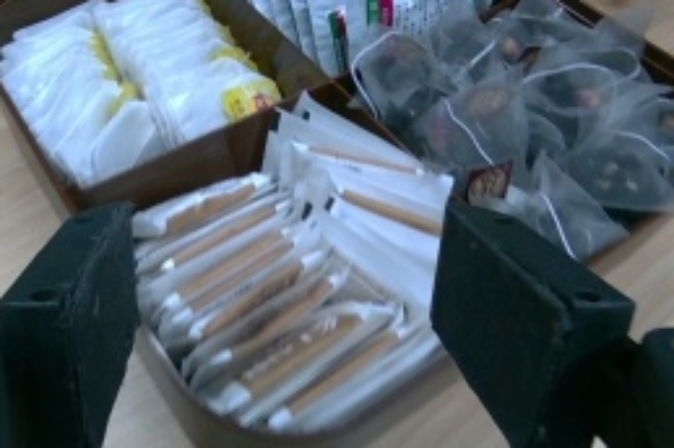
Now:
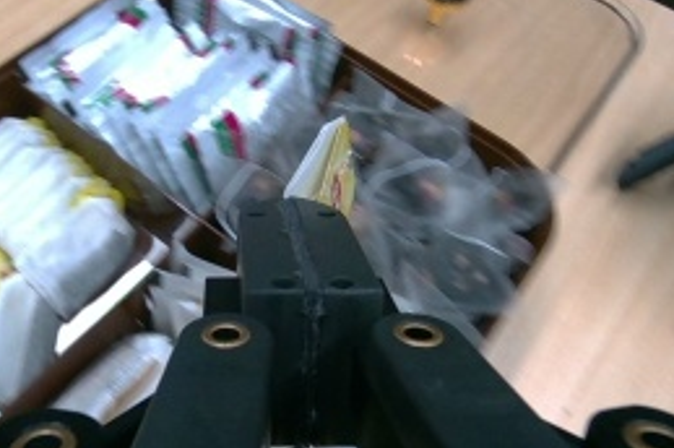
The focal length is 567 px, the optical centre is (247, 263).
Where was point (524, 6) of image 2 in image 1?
out of view
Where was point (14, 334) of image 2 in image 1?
[126, 149]
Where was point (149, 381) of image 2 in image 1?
[241, 200]
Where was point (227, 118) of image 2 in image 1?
out of view
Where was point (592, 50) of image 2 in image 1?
out of view
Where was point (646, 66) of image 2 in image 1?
out of view
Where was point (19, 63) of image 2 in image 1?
out of view
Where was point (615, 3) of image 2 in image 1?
out of view
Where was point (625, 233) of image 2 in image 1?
out of view
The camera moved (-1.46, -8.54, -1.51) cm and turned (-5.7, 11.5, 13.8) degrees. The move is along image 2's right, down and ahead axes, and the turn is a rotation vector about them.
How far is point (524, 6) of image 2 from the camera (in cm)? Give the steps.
Match in image 1: out of view, so can't triangulate
Estimated depth ≈ 41.5 cm
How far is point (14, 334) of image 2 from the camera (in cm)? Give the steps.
Match in image 1: (126, 149)
Lens distortion: small
With the camera's turn undone = (126, 149) rotated by (5.7, -11.5, -13.8) degrees = (-38, 129)
Shift in y = 129 − 334 = -205 px
Pixels from centre = 129 − 263 = -134 px
Depth = (focal length × move down − pixels from centre × move ahead) / shift = (567 × (-8.54) − (-134) × (-1.51)) / (-205) = (-4842.18 − 202.34) / (-205) = -5044.52 / (-205) = 24.6 cm
